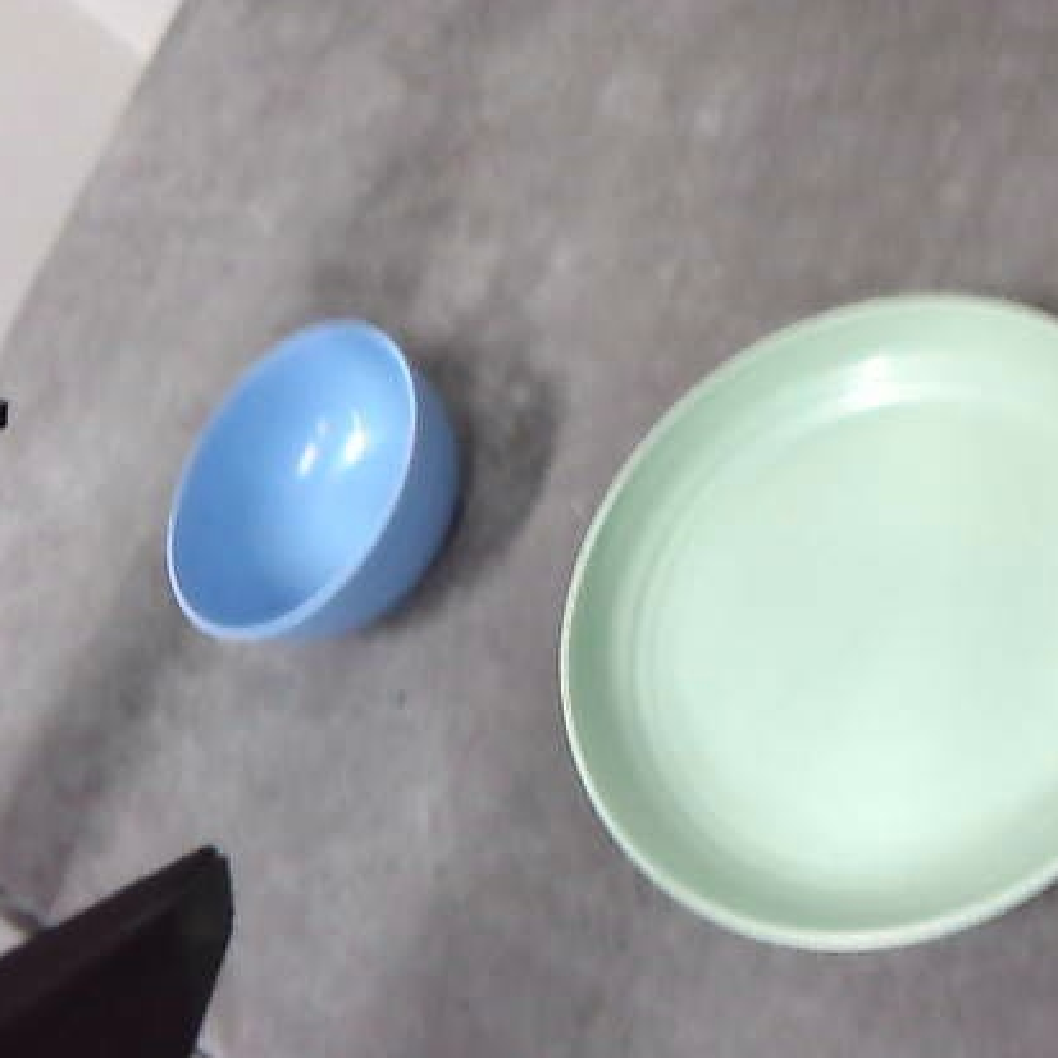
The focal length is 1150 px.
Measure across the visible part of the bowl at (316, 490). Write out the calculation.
Actual size: about 13.2 cm
Opposite edges: (215, 637), (409, 366)
Size in pixels = sqrt((409 - 215)^2 + (637 - 366)^2) = 333 px
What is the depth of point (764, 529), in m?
0.381
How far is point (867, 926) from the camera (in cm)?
30.5
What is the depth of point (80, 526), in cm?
63.0
